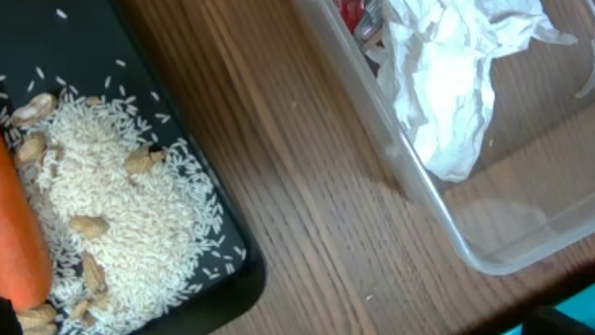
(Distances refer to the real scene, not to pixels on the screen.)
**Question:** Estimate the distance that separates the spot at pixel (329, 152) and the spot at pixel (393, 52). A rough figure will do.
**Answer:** 78 millimeters

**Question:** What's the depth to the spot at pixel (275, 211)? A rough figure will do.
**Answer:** 318 millimeters

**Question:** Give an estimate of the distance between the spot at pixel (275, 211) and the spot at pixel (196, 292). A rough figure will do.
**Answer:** 67 millimeters

